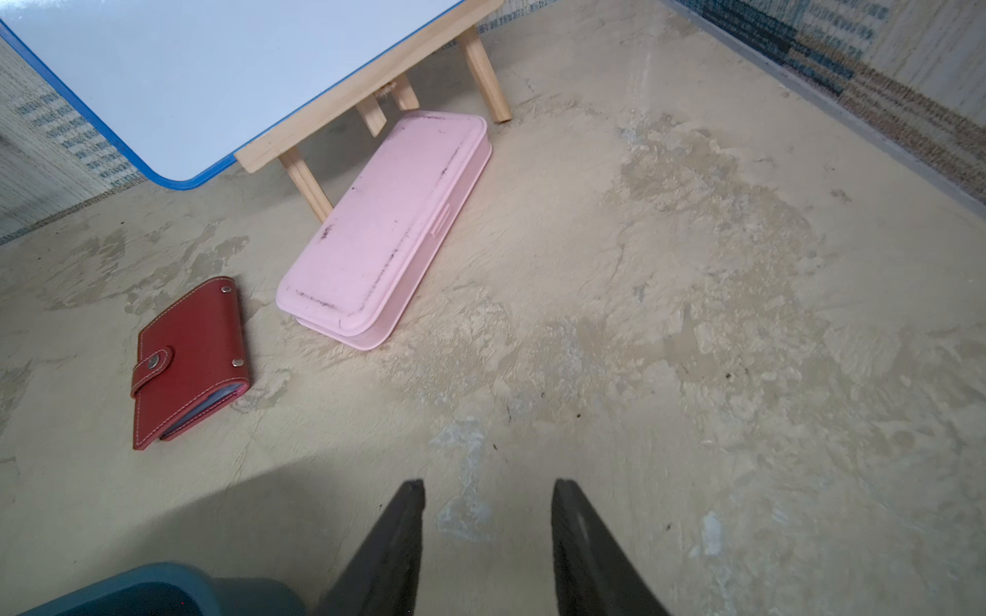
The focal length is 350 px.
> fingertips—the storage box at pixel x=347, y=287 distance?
Around 0.176 metres.
